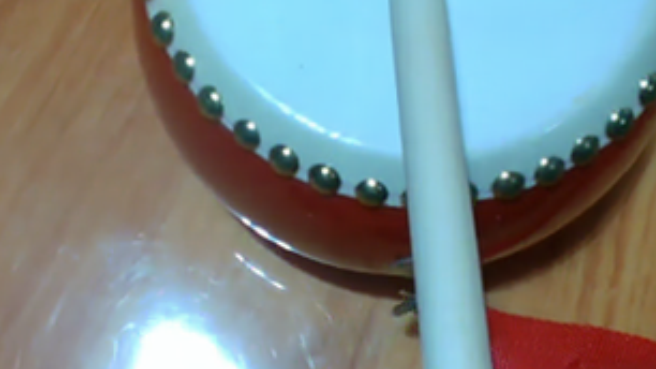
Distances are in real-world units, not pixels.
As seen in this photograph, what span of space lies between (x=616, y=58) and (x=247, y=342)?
0.559 feet

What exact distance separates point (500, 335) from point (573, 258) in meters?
0.047

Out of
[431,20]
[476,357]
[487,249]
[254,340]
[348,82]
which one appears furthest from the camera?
[254,340]

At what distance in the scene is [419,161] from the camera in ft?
0.695

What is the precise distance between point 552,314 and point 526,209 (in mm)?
96

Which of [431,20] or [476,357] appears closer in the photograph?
[476,357]

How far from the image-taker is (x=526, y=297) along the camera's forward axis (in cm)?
37.1

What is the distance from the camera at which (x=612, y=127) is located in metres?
0.276

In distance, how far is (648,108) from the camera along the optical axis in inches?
11.33

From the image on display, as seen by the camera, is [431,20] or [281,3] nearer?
[431,20]

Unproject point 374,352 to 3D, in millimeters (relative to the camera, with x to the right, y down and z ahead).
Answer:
(18, 64, 364)

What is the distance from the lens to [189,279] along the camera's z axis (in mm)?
370

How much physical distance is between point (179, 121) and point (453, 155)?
117mm

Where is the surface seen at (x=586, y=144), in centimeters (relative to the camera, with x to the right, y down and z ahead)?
(7.2, -1.1, 27.5)

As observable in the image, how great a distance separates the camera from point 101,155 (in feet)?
1.254

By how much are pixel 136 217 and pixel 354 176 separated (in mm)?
135

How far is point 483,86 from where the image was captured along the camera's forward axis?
27.1 cm

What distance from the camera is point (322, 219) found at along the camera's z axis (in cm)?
29.1

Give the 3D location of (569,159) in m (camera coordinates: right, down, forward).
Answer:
(0.068, -0.007, 0.276)

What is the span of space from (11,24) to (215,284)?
5.33 inches

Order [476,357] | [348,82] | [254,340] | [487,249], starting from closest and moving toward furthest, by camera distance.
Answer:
[476,357], [348,82], [487,249], [254,340]

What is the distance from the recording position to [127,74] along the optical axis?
0.391 metres
